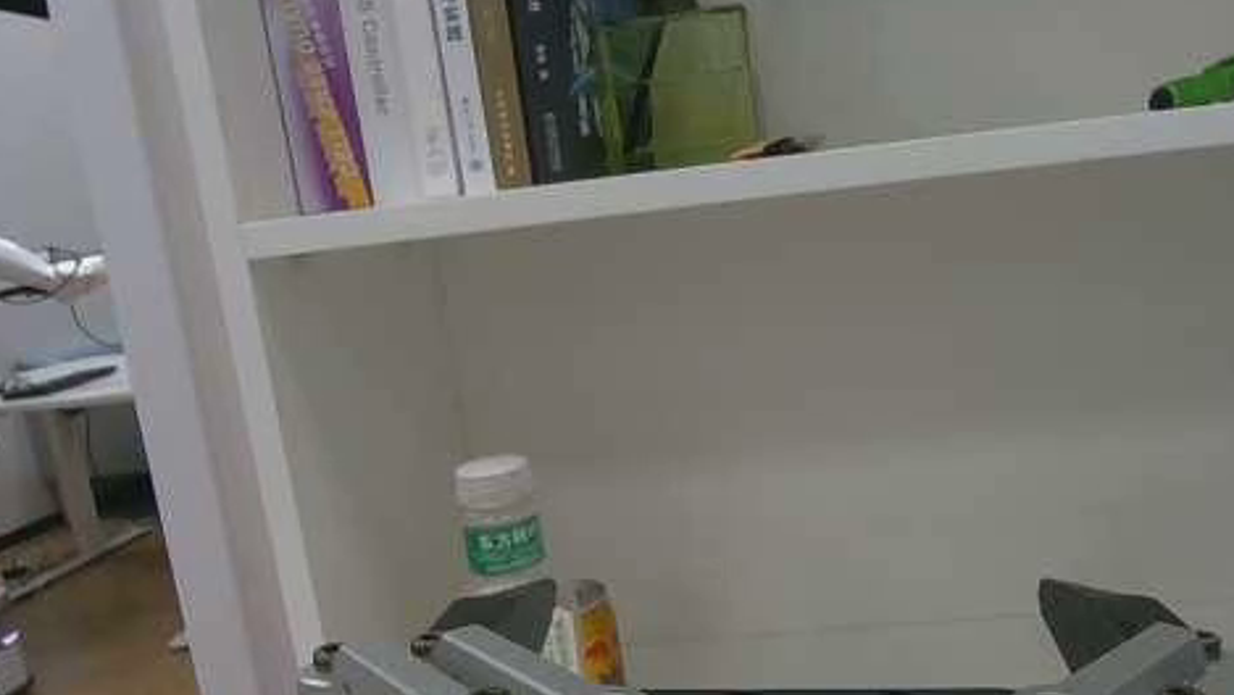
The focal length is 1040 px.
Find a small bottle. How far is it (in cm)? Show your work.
Position in the image: (506, 556)
Edges: (462, 528), (538, 520)
Span in pixels = √((538 - 462)² + (528 - 520)²) = 76 px
Physical span ≈ 4.0 cm
Depth = focal length · physical span / span in pixels = 1040 · 4.0 / 76 = 54.7 cm
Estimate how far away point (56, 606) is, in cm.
332.6
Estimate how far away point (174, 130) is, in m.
0.765
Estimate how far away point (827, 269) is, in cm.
72.8
